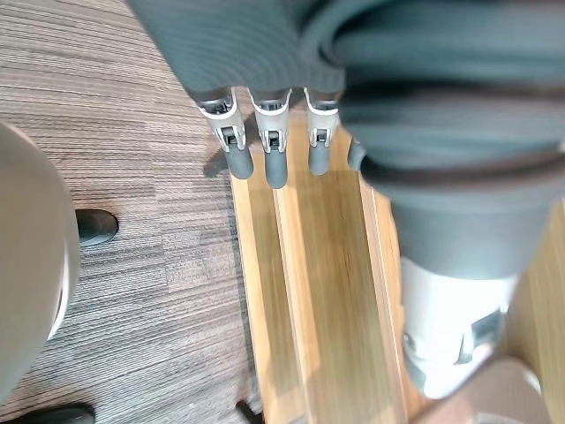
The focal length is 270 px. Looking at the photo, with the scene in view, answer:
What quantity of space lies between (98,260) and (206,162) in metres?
0.27

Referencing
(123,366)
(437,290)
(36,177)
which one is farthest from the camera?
(123,366)

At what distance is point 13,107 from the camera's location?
1.414 feet

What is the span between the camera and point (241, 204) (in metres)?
0.52

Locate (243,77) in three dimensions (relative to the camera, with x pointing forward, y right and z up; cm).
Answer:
(7.6, -1.3, 4.0)

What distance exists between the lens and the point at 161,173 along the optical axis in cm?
53.7

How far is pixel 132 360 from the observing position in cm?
49.1

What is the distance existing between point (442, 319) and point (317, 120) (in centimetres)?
10.7

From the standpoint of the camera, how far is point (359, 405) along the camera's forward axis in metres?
0.38

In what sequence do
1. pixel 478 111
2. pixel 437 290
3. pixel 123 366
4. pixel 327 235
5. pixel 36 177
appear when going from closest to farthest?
pixel 478 111 → pixel 437 290 → pixel 36 177 → pixel 327 235 → pixel 123 366

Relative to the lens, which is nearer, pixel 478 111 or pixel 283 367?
pixel 478 111

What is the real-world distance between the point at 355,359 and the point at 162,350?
0.37 m

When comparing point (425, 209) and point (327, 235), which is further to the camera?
point (327, 235)

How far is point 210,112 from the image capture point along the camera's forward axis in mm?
119

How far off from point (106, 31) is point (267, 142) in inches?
22.99

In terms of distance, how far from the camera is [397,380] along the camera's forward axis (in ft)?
0.74

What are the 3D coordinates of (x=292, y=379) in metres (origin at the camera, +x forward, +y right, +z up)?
(0.525, 0.005, -0.315)

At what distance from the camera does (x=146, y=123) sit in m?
0.53

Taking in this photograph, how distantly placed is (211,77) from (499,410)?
1.042ft

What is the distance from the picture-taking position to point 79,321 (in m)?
0.46

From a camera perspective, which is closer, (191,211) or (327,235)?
(327,235)

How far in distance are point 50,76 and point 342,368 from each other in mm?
674

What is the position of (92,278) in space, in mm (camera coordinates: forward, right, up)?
(467, -346, -105)
